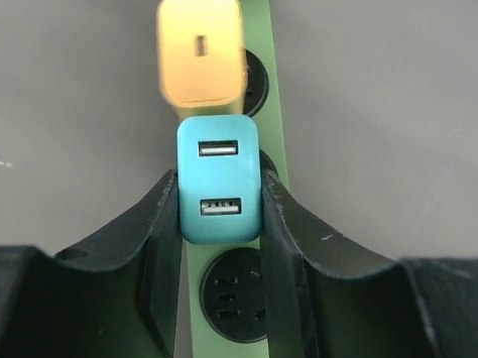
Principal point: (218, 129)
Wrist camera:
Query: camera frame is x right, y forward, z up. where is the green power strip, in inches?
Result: (0.0, 6.2, -3.6)
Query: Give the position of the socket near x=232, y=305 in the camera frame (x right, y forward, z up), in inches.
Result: (0.2, 6.1, -2.7)
